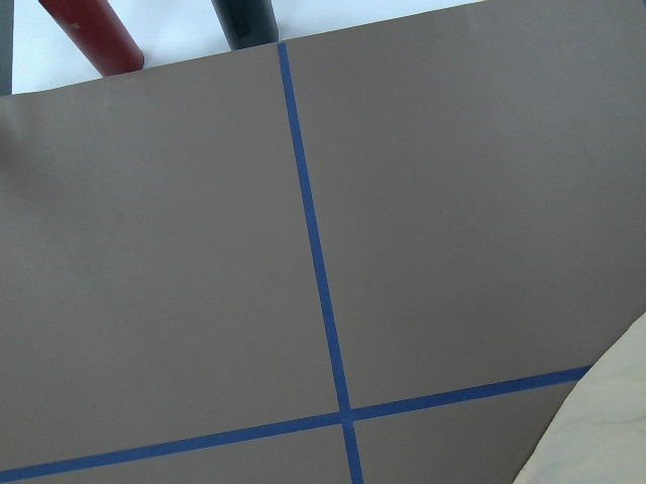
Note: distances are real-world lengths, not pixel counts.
Q1. Give me the direct distance from pixel (36, 264) to pixel (14, 331).
A1. ~6.7 centimetres.

Q2. Between pixel (307, 77) and pixel (621, 279), what's closest to the camera?
A2. Pixel (621, 279).

Q3. Can you tell how far pixel (14, 331) is from the camera?
A3. ~45.3 centimetres.

Q4. How far is it from pixel (293, 330) over to pixel (330, 306)?
A4. ~4.1 centimetres.

Q5. From where this photo was taken, how far away is pixel (293, 330)?
A5. ~43.4 centimetres.

Q6. how far is it pixel (617, 313) to pixel (307, 77)
A6. ~38.0 centimetres.

Q7. What's the camera's distance to pixel (36, 264)?
A7. ~47.0 centimetres.

Q8. What's the depth to pixel (617, 313)?
A8. ~41.7 centimetres.

